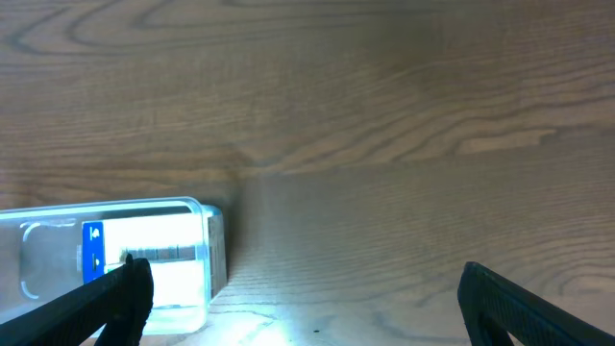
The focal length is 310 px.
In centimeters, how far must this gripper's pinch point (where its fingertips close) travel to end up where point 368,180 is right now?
30.9

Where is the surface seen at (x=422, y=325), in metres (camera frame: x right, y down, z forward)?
(0.140, 0.183, 0.369)

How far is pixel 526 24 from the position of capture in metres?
0.390

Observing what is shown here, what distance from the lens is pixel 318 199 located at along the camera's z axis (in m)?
0.396

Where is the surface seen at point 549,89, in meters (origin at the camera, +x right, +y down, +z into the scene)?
(0.301, -0.101, 0.380)

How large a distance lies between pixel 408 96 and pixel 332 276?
9.70 inches

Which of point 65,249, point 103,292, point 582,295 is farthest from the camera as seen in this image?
point 65,249

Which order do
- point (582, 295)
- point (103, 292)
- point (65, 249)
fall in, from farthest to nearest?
1. point (65, 249)
2. point (582, 295)
3. point (103, 292)

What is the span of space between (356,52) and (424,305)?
0.328 metres

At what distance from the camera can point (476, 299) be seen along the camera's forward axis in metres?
0.087

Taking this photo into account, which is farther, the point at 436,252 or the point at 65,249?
the point at 65,249

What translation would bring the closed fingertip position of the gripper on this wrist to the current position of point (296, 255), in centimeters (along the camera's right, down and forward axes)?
(-1.0, 7.0, 29.8)

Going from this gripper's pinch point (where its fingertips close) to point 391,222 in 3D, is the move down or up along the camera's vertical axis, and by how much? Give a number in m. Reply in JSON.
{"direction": "down", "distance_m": 0.028}

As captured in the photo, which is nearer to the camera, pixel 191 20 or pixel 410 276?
pixel 410 276

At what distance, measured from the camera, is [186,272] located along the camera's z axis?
338 mm

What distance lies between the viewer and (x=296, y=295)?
0.388 m

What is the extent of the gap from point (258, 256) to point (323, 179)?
128 mm

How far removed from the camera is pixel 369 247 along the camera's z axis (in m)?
0.384

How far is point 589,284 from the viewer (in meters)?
0.355

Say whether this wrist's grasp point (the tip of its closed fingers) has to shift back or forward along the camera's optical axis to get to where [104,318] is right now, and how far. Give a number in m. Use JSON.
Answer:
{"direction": "back", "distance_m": 0.021}

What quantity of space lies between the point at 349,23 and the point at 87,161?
16.09 inches

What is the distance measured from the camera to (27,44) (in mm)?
463

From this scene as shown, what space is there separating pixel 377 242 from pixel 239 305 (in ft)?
0.624

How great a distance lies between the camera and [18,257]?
43.3cm

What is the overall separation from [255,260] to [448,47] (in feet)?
1.209

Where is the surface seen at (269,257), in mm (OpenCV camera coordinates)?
(-45, 108, 396)

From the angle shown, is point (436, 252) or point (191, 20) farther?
point (191, 20)
